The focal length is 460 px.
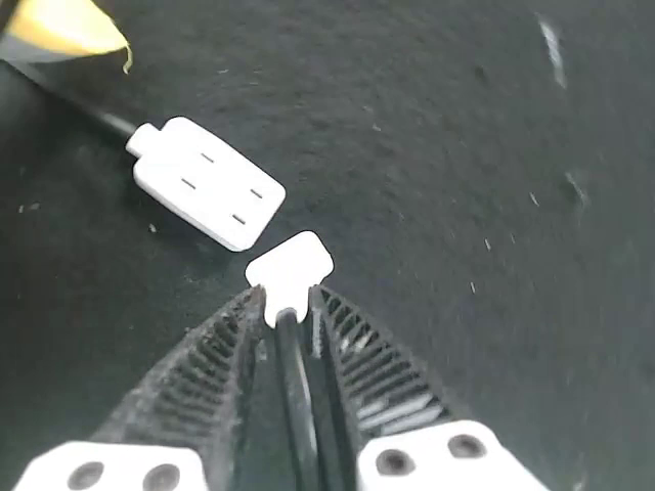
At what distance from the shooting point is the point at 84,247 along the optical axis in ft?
0.56

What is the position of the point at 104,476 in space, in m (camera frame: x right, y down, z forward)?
(-0.033, 0.036, 0.070)

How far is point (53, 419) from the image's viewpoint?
0.544ft

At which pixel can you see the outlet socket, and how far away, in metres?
(207, 181), 0.168 metres

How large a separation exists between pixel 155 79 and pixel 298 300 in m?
0.11

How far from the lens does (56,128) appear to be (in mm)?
168

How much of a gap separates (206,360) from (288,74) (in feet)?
0.46

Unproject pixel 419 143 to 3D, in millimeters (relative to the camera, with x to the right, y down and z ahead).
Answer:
(47, -46, 223)

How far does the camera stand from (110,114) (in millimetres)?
174

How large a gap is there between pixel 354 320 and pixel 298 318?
18mm

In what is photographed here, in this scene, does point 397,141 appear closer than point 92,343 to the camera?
No

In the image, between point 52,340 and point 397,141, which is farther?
point 397,141

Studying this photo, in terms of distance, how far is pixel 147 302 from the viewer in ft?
0.58

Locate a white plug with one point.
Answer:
(291,267)

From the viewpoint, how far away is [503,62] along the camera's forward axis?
0.24m

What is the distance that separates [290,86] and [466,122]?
93 mm

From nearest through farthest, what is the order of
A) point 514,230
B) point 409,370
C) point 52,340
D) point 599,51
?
point 409,370 < point 52,340 < point 514,230 < point 599,51

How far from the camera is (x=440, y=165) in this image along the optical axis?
0.745 ft

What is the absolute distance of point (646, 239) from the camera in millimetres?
282
